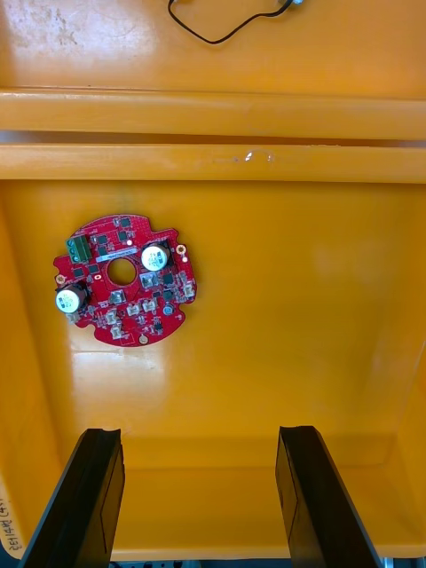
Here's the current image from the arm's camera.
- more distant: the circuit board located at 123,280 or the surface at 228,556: The surface at 228,556
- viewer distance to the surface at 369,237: 23.2 centimeters
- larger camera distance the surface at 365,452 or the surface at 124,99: The surface at 365,452
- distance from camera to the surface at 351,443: 31.2 centimeters
